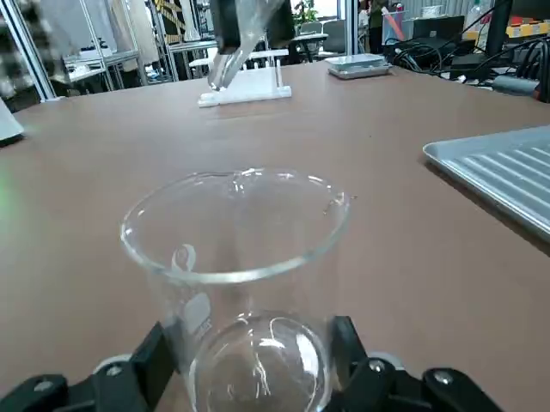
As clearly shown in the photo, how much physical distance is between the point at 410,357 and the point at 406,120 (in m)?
0.437

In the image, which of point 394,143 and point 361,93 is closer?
point 394,143

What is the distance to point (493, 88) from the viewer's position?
64.6cm

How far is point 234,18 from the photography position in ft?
0.794

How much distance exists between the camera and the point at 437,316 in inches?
7.41

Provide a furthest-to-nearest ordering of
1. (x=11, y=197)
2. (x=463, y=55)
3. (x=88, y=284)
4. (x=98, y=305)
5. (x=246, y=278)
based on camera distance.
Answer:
(x=463, y=55)
(x=11, y=197)
(x=88, y=284)
(x=98, y=305)
(x=246, y=278)

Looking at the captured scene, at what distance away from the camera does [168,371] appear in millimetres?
130

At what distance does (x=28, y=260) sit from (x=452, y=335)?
1.077 ft

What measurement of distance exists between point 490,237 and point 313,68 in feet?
3.587

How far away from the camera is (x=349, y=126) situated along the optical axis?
52.6 cm

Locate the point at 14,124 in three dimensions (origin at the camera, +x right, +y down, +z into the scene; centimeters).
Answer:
(-53.2, -17.0, 67.1)

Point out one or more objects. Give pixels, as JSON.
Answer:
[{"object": "beaker", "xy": [245, 292]}]

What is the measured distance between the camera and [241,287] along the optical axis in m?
0.146

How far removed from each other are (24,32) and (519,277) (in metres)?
1.528

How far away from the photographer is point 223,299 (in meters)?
0.145

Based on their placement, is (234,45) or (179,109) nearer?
(234,45)

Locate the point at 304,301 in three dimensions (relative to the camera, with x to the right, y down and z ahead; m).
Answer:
(0.013, 0.044, 0.156)

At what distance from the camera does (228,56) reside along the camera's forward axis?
281 mm
